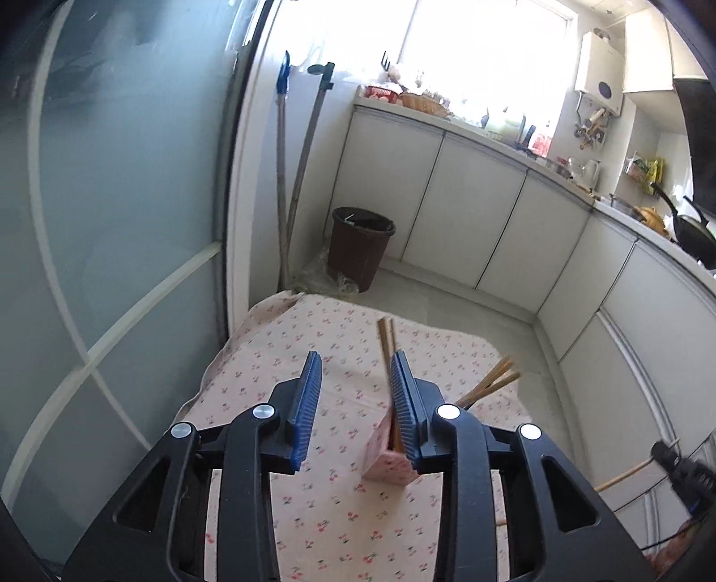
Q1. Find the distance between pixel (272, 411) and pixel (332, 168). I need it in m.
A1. 1.158 meters

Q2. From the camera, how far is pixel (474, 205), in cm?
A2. 109.7 centimeters

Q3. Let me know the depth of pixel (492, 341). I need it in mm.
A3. 1126 millimeters

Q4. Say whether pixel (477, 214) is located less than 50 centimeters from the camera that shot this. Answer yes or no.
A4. no

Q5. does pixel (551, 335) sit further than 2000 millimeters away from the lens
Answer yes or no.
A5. no

